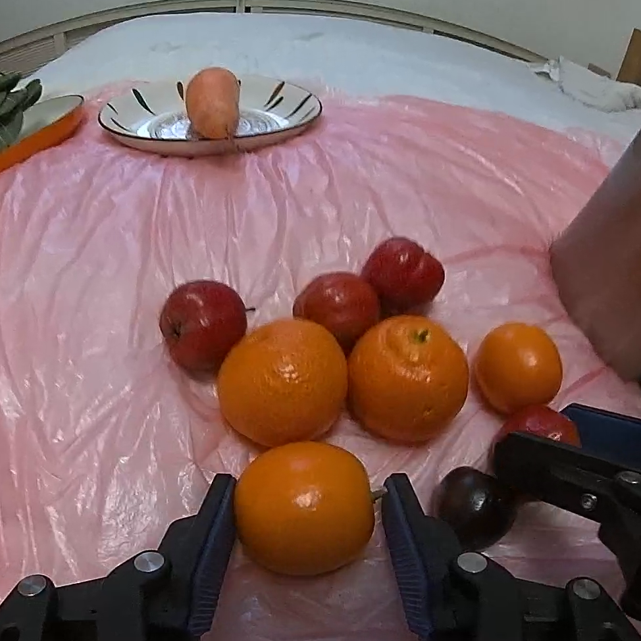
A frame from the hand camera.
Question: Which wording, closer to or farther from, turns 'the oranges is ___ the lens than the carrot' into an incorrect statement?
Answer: farther from

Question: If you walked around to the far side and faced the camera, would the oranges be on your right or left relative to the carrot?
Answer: left

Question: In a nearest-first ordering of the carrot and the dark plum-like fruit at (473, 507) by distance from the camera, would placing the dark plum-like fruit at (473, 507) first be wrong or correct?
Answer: correct

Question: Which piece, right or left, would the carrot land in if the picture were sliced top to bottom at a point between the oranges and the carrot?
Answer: left

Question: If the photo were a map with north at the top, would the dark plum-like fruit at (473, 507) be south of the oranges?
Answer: yes

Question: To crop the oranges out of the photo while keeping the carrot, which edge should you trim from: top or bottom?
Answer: bottom

